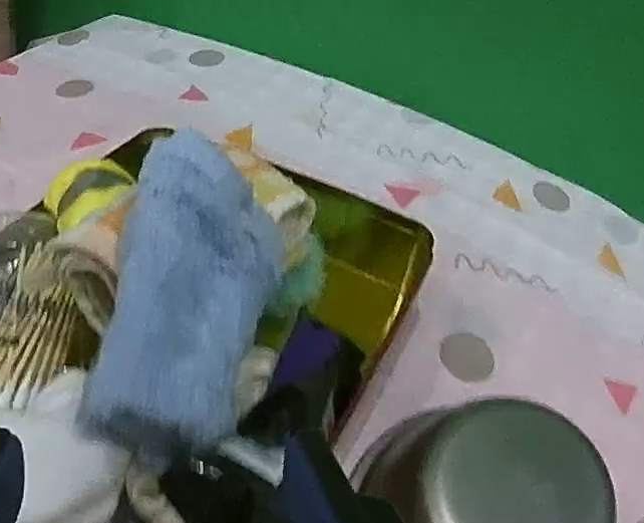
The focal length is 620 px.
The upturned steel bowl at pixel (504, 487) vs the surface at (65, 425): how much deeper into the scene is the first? about 0.04 m
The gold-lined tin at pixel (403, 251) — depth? about 0.31 m
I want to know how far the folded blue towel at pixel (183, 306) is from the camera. about 0.17 m
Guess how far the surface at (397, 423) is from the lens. about 0.27 m
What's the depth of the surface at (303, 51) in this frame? about 0.52 m
